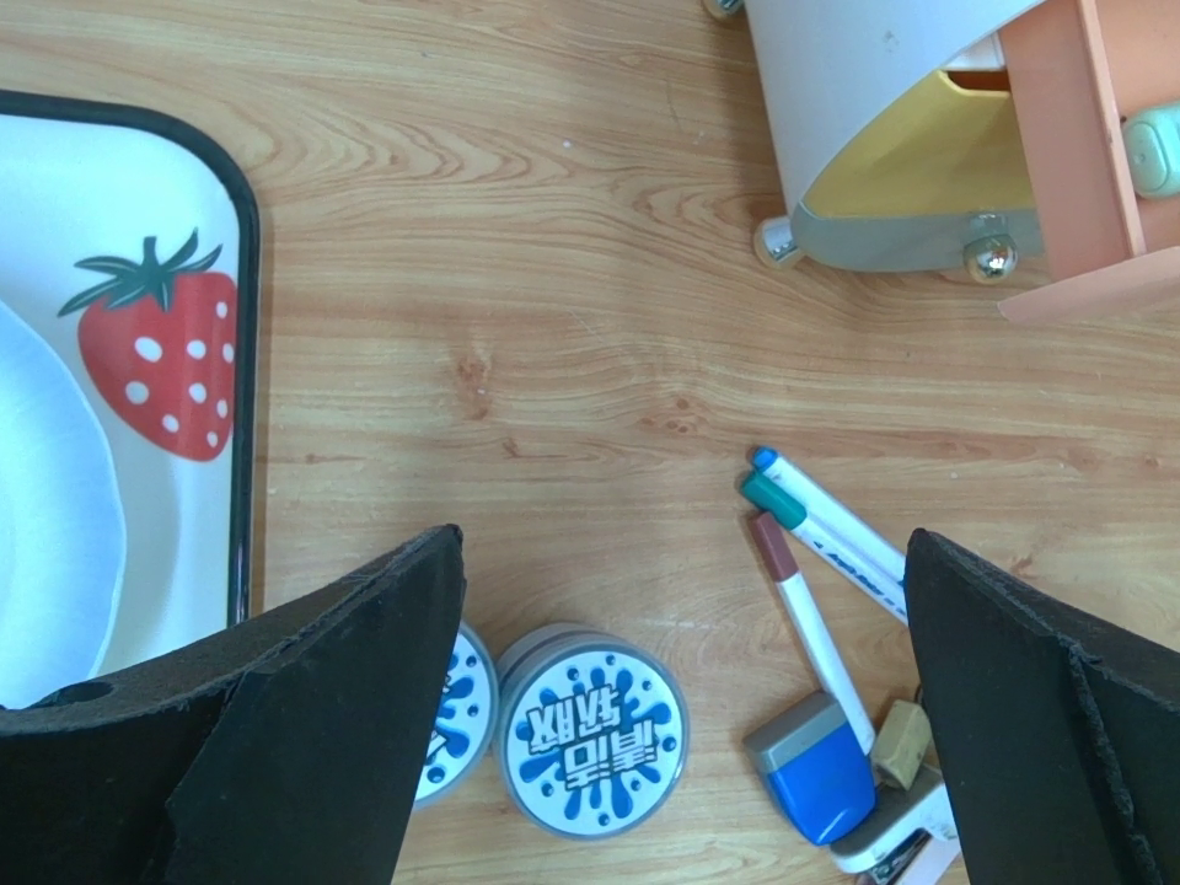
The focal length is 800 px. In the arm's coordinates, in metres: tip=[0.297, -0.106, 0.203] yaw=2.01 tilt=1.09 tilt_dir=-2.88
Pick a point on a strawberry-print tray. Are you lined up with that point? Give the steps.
Strawberry-print tray: at (78, 200)
Where the gripper would land if lowered straight down: (537, 574)
Gap right in the picture ≈ -0.175 m
Gap up in the picture ≈ 0.132 m
Picture right, in the arm's axes = (cos(yaw), sin(yaw)) = (cos(2.01), sin(2.01)) = (-0.425, 0.905)
Picture up, in the arm's axes = (-sin(yaw), cos(yaw)) = (-0.905, -0.425)
Move = gap right × picture right + gap up × picture up = -0.175 × (-0.425, 0.905) + 0.132 × (-0.905, -0.425) = (-0.045, -0.214) m
Target = tip + move = (0.297, -0.106) + (-0.045, -0.214) = (0.252, -0.320) m
Distance to move = √((-0.045)² + (-0.214)²) = 0.219 m
Lined up (within 0.02 m)? 0.219 ≥ 0.02, so no
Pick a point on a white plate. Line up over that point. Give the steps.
White plate: at (6, 514)
Where the gripper would land if lowered straight down: (537, 574)
Gap right in the picture ≈ -0.171 m
Gap up in the picture ≈ 0.015 m
Picture right, in the arm's axes = (cos(yaw), sin(yaw)) = (cos(2.01), sin(2.01)) = (-0.425, 0.905)
Picture up, in the arm's axes = (-sin(yaw), cos(yaw)) = (-0.905, -0.425)
Move = gap right × picture right + gap up × picture up = -0.171 × (-0.425, 0.905) + 0.015 × (-0.905, -0.425) = (0.059, -0.161) m
Target = tip + move = (0.297, -0.106) + (0.059, -0.161) = (0.356, -0.267) m
Distance to move = √(0.059² + (-0.161)²) = 0.171 m
Lined up to begin with (within 0.02 m)? 0.171 ≥ 0.02, so no
